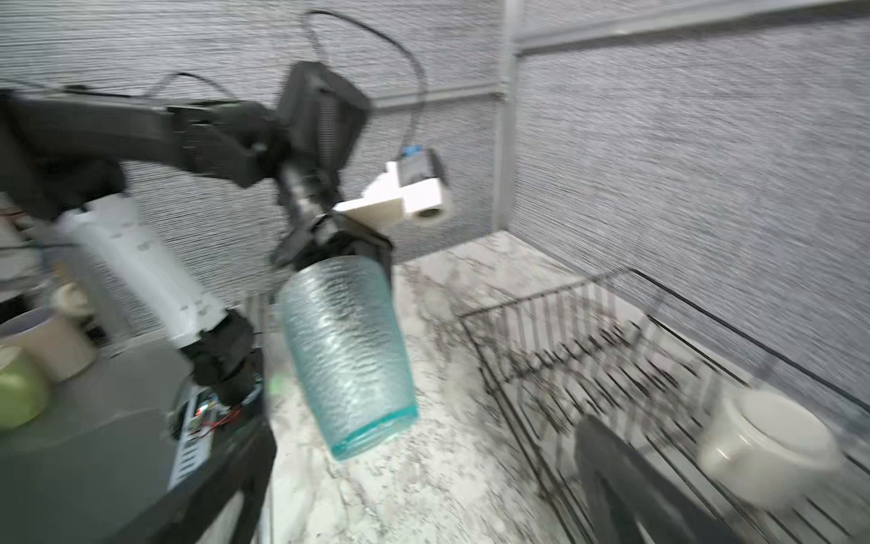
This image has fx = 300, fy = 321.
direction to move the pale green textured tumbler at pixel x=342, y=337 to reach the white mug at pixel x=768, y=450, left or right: right
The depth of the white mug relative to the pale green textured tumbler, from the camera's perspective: farther.
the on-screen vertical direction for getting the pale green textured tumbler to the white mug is down
